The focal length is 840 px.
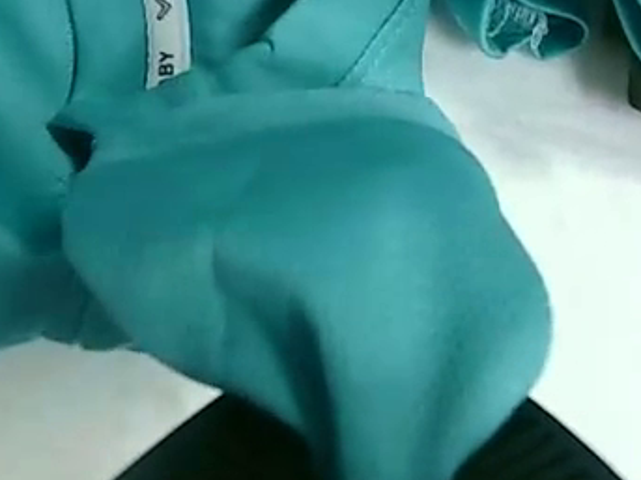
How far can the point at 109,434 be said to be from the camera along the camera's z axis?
19.4cm

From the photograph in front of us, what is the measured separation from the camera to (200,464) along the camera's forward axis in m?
0.105

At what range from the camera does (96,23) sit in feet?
0.604

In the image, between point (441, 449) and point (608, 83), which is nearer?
point (441, 449)

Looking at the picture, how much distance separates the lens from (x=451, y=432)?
10.7 centimetres

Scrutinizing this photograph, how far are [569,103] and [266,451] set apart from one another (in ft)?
0.451

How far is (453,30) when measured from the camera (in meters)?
0.209

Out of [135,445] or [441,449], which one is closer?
[441,449]

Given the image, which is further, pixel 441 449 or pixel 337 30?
pixel 337 30

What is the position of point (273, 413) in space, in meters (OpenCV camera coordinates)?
(-0.006, 0.023, 0.115)

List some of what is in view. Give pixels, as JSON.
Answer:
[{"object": "teal shirt", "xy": [279, 253]}]

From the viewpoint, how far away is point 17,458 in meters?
0.193

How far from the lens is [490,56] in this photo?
20.9 cm

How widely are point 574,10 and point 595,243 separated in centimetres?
5.8

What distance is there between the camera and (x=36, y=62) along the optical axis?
0.182m

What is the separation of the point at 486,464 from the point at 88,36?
127 millimetres

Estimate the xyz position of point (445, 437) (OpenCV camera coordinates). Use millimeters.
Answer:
(16, 25, 107)
